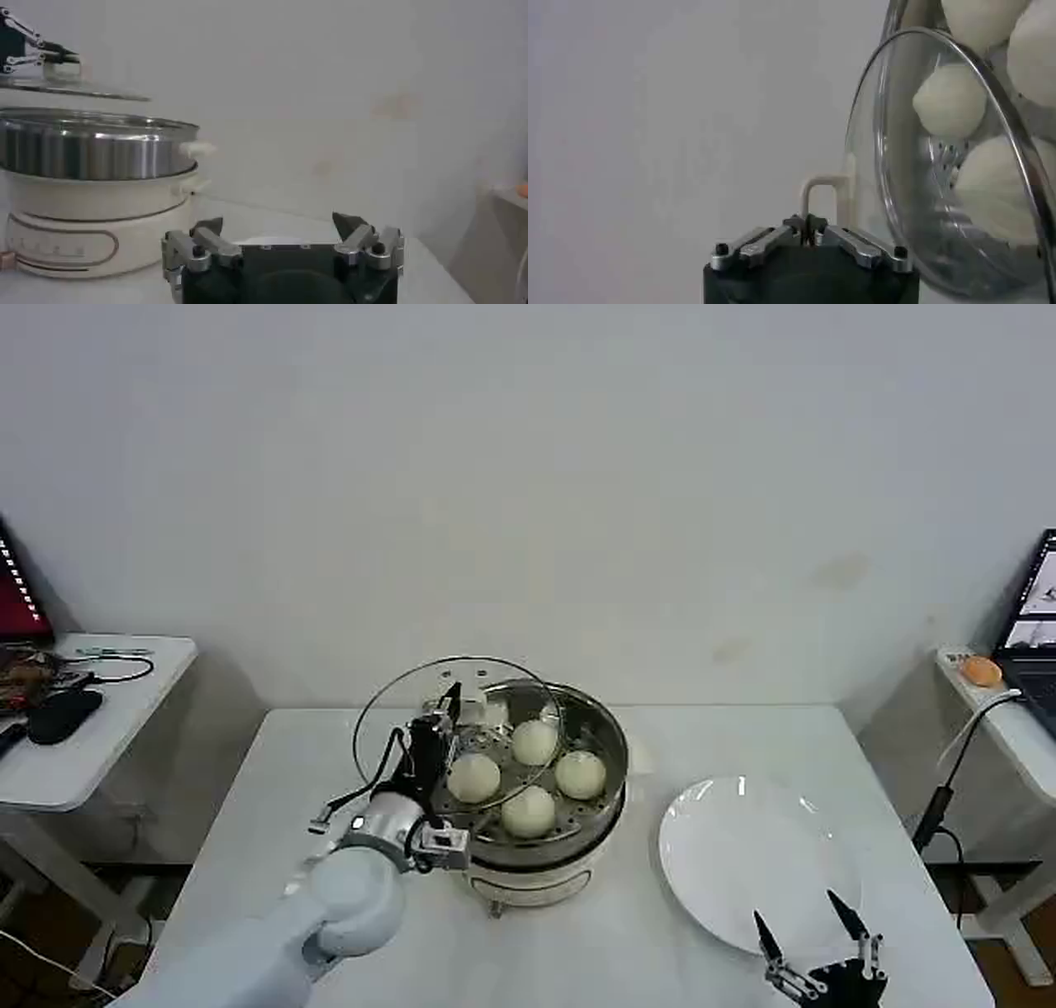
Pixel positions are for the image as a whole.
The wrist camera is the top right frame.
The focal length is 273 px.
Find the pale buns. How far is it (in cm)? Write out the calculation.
Position in the image: (950, 101)
Endpoints: (925, 81), (980, 123)
Apparent span = √((980 − 925)² + (123 − 81)²) = 69 px
Physical span ≈ 6.5 cm
Distance from the camera = focal length × physical span / apparent span = 273 × 6.5 / 69 = 25.7 cm
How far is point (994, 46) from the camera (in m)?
0.217
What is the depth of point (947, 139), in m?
0.278
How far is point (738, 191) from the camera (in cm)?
49.8
